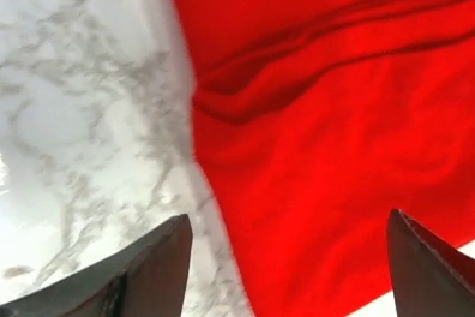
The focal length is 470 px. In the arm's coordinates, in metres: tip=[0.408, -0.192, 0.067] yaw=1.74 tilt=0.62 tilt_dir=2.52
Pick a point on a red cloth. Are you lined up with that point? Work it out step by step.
Red cloth: pixel (396, 34)
Where the gripper would land if lowered vertically: (241, 175)
Offset right in the picture ≈ 0.072 m
Offset up in the picture ≈ 0.046 m
Picture right, in the arm's axes = (cos(yaw), sin(yaw)) = (cos(1.74), sin(1.74)) = (-0.168, 0.986)
Picture up, in the arm's axes = (-sin(yaw), cos(yaw)) = (-0.986, -0.168)
Move = offset right × picture right + offset up × picture up = 0.072 × (-0.168, 0.986) + 0.046 × (-0.986, -0.168) = (-0.057, 0.063) m
Goal = tip + move = (0.408, -0.192) + (-0.057, 0.063) = (0.351, -0.129) m
Distance to move = √((-0.057)² + 0.063²) = 0.085 m
Lined up (within 0.02 m)? 0.085 ≥ 0.02, so no
